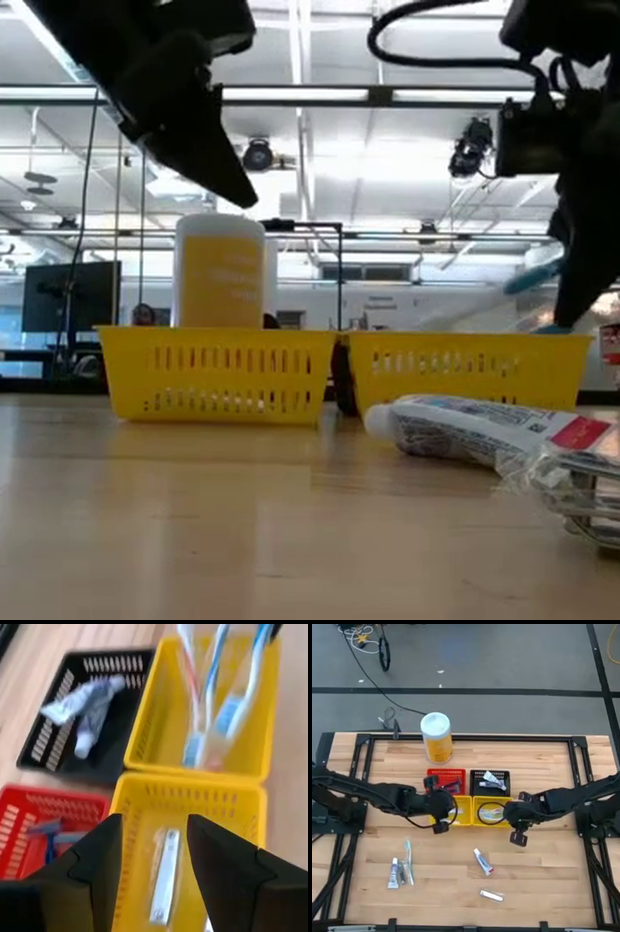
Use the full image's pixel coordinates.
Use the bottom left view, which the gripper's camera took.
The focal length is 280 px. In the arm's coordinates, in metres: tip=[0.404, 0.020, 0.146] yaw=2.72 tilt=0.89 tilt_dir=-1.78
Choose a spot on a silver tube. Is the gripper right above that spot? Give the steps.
Silver tube: at (163, 873)
Going straight down, the gripper lands at: (188, 886)
Offset right in the image ≈ -0.019 m
Offset up in the image ≈ 0.010 m
Image right, in the arm's axes = (cos(yaw), sin(yaw)) = (cos(2.72), sin(2.72)) = (-0.912, 0.409)
Image up, in the arm's axes = (-sin(yaw), cos(yaw)) = (-0.409, -0.912)
Move = offset right × image right + offset up × image up = -0.019 × (-0.912, 0.409) + 0.010 × (-0.409, -0.912) = (0.013, -0.017) m
Target = tip + move = (0.404, 0.020) + (0.013, -0.017) = (0.417, 0.003) m
Length of the move = √(0.013² + (-0.017)²) = 0.021 m
Lined up (within 0.02 m)? 0.021 ≥ 0.02, so no
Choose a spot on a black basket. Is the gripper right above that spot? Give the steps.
Black basket: at (82, 710)
Going straight down, the gripper lands at: (188, 886)
Offset right in the image ≈ -0.088 m
Offset up in the image ≈ 0.172 m
Image right, in the arm's axes = (cos(yaw), sin(yaw)) = (cos(2.72), sin(2.72)) = (-0.912, 0.409)
Image up, in the arm's axes = (-sin(yaw), cos(yaw)) = (-0.409, -0.912)
Move = offset right × image right + offset up × image up = -0.088 × (-0.912, 0.409) + 0.172 × (-0.409, -0.912) = (0.010, -0.193) m
Target = tip + move = (0.404, 0.020) + (0.010, -0.193) = (0.414, -0.173) m
Length of the move = √(0.010² + (-0.193)²) = 0.193 m
Lined up (within 0.02 m)? 0.193 ≥ 0.02, so no
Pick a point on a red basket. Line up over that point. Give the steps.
Red basket: at (39, 833)
Going straight down, the gripper lands at: (188, 886)
Offset right in the image ≈ -0.142 m
Offset up in the image ≈ 0.055 m
Image right, in the arm's axes = (cos(yaw), sin(yaw)) = (cos(2.72), sin(2.72)) = (-0.912, 0.409)
Image up, in the arm's axes = (-sin(yaw), cos(yaw)) = (-0.409, -0.912)
Move = offset right × image right + offset up × image up = -0.142 × (-0.912, 0.409) + 0.055 × (-0.409, -0.912) = (0.107, -0.108) m
Target = tip + move = (0.404, 0.020) + (0.107, -0.108) = (0.511, -0.088) m
Length of the move = √(0.107² + (-0.108)²) = 0.152 m
Already lined up (within 0.02 m)? 0.152 ≥ 0.02, so no
